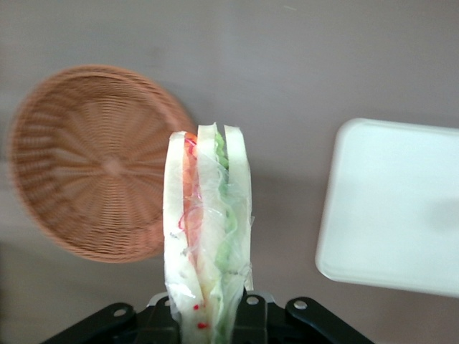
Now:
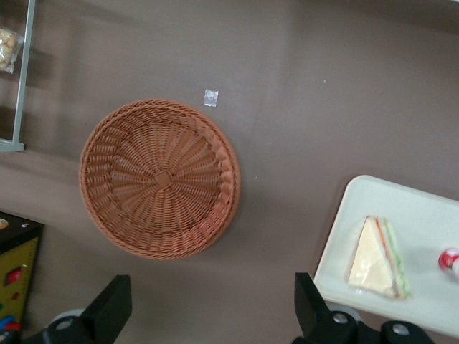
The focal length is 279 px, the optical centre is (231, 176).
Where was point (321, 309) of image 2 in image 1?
on the gripper
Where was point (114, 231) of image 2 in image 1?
[66, 237]
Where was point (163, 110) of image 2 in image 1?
[91, 80]
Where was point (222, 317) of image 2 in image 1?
hidden
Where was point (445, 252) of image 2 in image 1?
out of view
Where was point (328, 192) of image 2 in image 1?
[318, 149]
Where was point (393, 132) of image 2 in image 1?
[388, 59]
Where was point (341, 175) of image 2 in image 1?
[331, 126]
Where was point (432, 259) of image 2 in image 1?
out of view
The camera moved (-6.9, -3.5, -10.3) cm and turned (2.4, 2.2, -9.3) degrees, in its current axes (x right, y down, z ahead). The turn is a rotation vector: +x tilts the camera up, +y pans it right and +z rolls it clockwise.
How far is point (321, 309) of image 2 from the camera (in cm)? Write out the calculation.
Match in image 1: it moves with the camera, so can't triangulate
Estimated depth ≈ 11.1 cm
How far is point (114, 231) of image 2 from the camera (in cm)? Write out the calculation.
Match in image 1: (66, 237)
Lens distortion: small
Corrected for the turn = (66, 237) rotated by (-2.4, -2.2, 9.3) degrees = (41, 222)
Disparity in x = 41 - 114 = -73 px
Pixels from centre = 41 - 231 = -190 px
Depth = (focal length * move right - pixels from centre * move ahead) / disparity = (279 * (-6.9) - (-190) * (-10.3)) / (-73) = (-1925.1 - 1957) / (-73) = -3882.1 / (-73) = 53.2 cm
